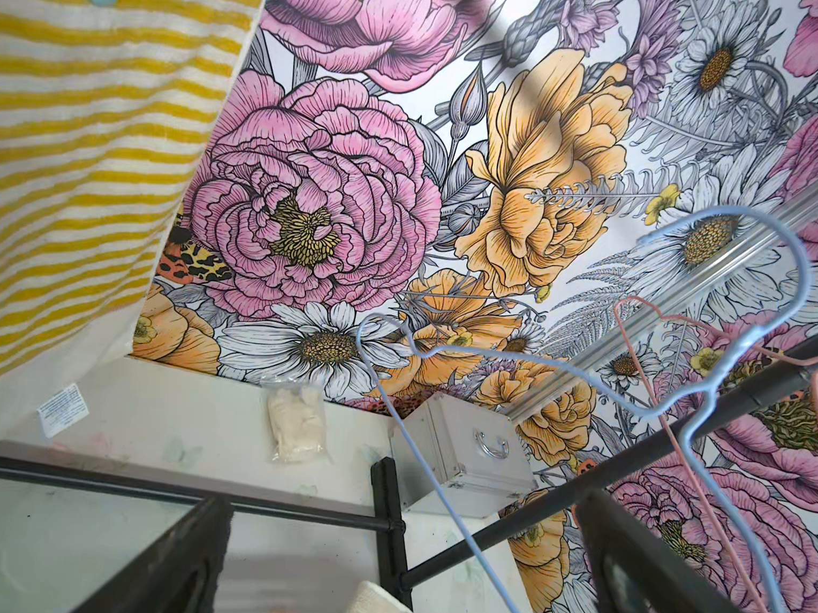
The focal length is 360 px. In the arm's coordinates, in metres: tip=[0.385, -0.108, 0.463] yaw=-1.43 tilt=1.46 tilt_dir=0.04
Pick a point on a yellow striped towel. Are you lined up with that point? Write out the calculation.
Yellow striped towel: at (66, 99)
Where the gripper would land if lowered vertically: below the picture
Gap right in the picture: about -0.161 m
Gap up in the picture: about 0.127 m
Picture right, in the arm's axes = (cos(yaw), sin(yaw)) = (cos(-1.43), sin(-1.43)) = (0.140, -0.990)
Picture up, in the arm's axes = (-sin(yaw), cos(yaw)) = (0.990, 0.140)
Move = gap right * picture right + gap up * picture up = -0.161 * (0.140, -0.990) + 0.127 * (0.990, 0.140) = (0.103, 0.177) m
New position = tip + move = (0.385, -0.108) + (0.103, 0.177) = (0.488, 0.069) m
Length of the move = sqrt(0.103^2 + 0.177^2) = 0.205 m
Lined up (within 0.02 m)? 0.205 >= 0.02, so no
